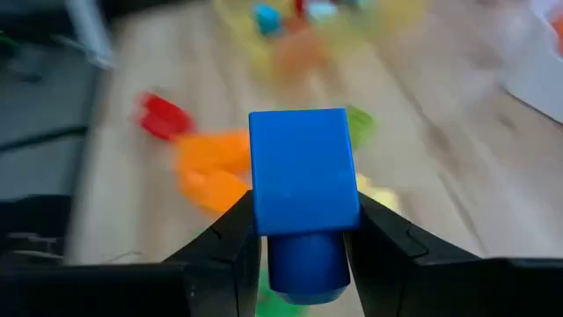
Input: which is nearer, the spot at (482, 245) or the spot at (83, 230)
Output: The spot at (482, 245)
